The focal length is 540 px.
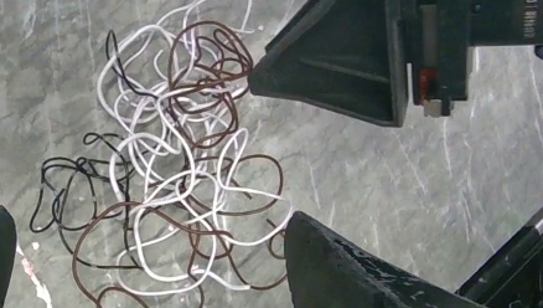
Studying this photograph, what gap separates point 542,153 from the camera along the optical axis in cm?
54.4

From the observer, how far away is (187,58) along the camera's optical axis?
0.341 meters

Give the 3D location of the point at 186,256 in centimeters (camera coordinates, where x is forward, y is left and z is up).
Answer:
(32.3, 5.2, -6.2)

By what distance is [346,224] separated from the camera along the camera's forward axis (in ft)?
1.310

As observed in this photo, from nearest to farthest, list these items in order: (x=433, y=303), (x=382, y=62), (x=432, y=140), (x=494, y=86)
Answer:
1. (x=433, y=303)
2. (x=382, y=62)
3. (x=432, y=140)
4. (x=494, y=86)

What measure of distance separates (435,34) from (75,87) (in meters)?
0.192

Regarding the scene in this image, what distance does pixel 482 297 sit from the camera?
18.29 inches

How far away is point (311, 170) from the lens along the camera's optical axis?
0.387m

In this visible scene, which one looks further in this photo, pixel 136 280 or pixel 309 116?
pixel 309 116

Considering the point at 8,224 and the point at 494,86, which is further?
the point at 494,86

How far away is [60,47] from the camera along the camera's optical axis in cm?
29.4

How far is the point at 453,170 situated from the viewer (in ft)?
1.545

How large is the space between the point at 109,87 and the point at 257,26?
120 mm

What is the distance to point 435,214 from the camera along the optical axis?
0.453m

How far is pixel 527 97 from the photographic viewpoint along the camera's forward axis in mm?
543

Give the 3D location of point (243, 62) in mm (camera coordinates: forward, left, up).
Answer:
(365, 20, 62)

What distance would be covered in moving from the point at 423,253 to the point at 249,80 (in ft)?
0.783

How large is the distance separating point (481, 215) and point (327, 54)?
0.299 m

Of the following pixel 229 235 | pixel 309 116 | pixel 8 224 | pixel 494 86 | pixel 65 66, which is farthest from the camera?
pixel 494 86

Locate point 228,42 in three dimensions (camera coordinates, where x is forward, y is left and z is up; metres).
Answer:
(0.361, 0.030, 0.075)

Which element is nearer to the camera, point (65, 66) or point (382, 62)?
point (382, 62)

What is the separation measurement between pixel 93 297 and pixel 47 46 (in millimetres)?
145

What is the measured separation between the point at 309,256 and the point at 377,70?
0.130m
